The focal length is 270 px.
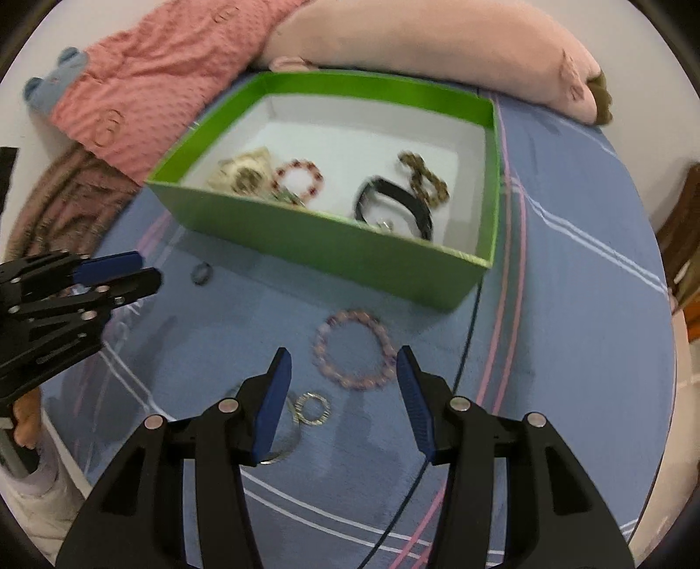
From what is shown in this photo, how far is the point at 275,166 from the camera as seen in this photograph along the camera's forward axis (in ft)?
0.86

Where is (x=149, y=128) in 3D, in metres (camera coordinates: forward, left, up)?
(0.251, 0.272, 0.219)

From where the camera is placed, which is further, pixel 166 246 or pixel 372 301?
pixel 166 246

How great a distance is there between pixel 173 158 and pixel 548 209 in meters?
0.38

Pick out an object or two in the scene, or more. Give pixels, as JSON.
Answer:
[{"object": "pink bracelet", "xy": [352, 361]}]

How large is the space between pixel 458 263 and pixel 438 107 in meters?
0.20

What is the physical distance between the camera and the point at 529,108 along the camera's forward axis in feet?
1.04

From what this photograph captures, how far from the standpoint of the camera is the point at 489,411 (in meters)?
0.15

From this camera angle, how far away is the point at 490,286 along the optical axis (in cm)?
19.0

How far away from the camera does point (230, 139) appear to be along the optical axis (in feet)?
0.84

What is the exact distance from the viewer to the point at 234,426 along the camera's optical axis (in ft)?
0.22

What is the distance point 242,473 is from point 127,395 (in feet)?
0.44

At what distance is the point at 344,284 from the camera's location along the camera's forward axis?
0.20 meters

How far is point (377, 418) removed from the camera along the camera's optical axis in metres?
0.16

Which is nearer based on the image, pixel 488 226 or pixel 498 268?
pixel 488 226

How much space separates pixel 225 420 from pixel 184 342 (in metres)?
0.16

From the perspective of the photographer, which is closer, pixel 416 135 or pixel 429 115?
pixel 429 115

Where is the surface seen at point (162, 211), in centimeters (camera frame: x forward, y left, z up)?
(25.7, 21.8, 8.8)
